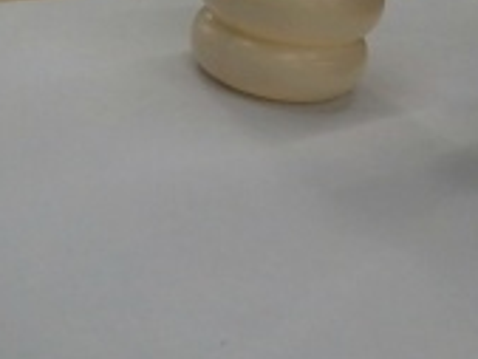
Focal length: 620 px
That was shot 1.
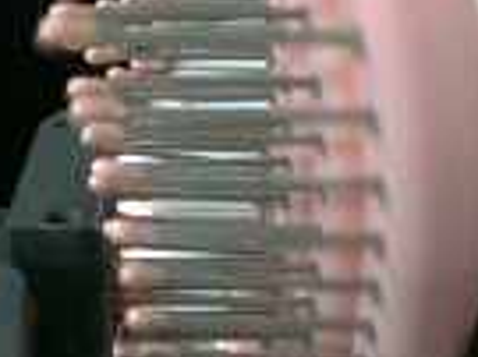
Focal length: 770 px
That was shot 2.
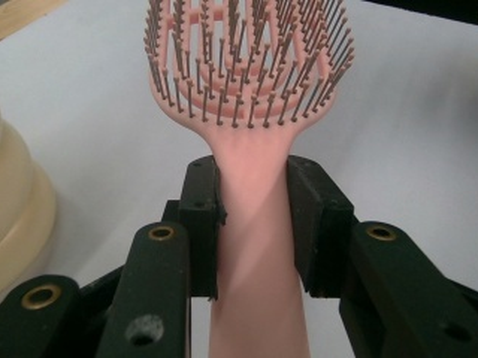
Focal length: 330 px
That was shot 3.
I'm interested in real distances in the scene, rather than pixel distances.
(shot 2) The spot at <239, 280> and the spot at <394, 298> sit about 0.7 inches from each other.
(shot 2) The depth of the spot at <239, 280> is 3.3 inches.
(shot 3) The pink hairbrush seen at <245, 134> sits 3.6 inches from the camera.
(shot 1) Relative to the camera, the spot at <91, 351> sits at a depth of 6.9 inches.
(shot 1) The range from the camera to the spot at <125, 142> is 11.0 inches.
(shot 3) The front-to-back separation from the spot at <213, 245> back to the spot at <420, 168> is 6.5 inches.
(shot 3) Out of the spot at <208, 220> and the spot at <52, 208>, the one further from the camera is the spot at <52, 208>.
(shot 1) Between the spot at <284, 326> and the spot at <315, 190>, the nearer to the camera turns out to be the spot at <284, 326>.
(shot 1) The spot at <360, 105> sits 14.0 inches from the camera.
